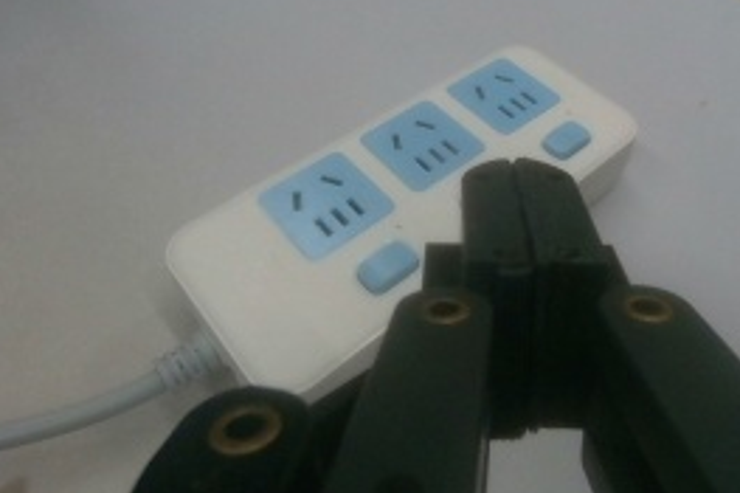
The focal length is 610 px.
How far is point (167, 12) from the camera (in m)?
0.315
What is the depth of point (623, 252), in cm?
23.4
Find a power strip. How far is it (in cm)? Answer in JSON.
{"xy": [294, 263], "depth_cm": 18.7}
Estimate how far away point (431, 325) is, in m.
0.068
